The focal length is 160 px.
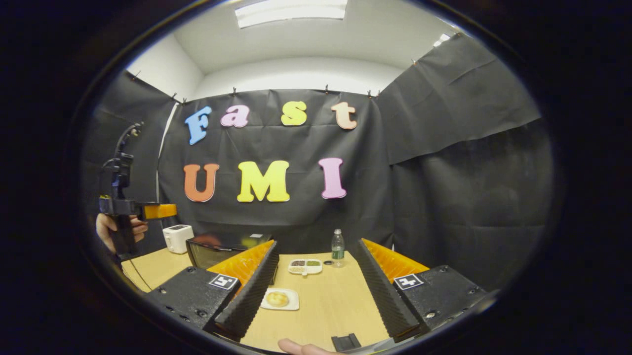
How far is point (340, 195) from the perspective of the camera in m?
1.036

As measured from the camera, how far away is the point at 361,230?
1.024 m

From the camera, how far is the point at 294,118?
110.4cm

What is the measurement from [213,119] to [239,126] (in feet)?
0.936

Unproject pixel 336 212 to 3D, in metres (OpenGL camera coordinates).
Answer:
(0.124, -0.244, -1.027)

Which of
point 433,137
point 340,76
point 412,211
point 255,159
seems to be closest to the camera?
point 433,137

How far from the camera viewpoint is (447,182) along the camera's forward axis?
23.85 inches

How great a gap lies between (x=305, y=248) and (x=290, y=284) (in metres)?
0.461

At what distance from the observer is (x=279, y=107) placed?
1.108 meters

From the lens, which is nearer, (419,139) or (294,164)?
(419,139)

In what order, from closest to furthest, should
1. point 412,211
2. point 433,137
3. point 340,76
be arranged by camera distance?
point 433,137, point 412,211, point 340,76

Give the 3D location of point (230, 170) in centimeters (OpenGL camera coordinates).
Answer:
(-59.0, 7.4, -95.8)

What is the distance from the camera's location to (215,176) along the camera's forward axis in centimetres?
93.1

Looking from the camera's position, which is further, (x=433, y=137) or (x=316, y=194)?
(x=316, y=194)

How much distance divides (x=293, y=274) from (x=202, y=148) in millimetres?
1120

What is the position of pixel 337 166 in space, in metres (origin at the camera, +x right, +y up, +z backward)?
(0.134, 0.104, -1.071)

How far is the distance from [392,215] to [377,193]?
227mm

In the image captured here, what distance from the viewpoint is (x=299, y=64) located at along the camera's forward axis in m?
1.395

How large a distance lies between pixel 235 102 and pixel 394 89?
1.311 metres

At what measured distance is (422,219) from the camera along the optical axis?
30.03 inches

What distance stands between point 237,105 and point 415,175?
1.444 m

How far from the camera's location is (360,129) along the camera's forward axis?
1135 mm

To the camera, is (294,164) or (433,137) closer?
(433,137)
